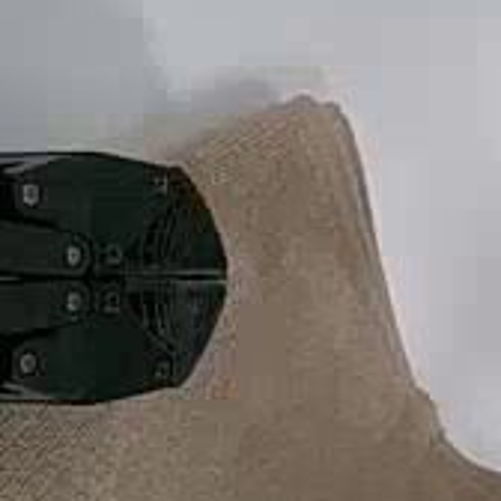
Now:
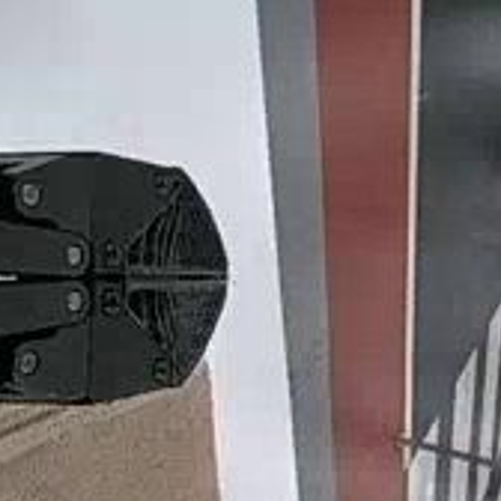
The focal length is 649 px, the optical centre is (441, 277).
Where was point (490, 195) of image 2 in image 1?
out of view
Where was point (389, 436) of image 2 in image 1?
out of view
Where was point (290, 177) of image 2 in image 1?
out of view
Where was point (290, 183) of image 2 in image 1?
out of view
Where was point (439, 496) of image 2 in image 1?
out of view
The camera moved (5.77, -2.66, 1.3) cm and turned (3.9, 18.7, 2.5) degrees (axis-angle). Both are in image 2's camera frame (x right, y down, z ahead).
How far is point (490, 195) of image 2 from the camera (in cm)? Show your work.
Same point in image 1: out of view, so can't triangulate
Depth: about 485.8 cm
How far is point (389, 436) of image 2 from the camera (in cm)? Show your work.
Same point in image 1: out of view, so can't triangulate
Depth: about 357.2 cm
